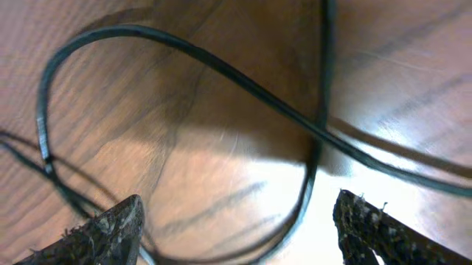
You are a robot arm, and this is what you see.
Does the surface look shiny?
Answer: Yes, it reflects light.
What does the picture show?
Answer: A dark cable loops and crosses over a shiny brown wood-look surface, with two dark, rough-textured gripper tips at the bottom edge.
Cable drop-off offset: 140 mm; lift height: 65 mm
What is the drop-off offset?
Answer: The cable drop-off offset is 140 mm.
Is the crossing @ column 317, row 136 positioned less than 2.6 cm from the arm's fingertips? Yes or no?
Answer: no
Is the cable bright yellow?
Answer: No, the cable is dark, a blackish green.
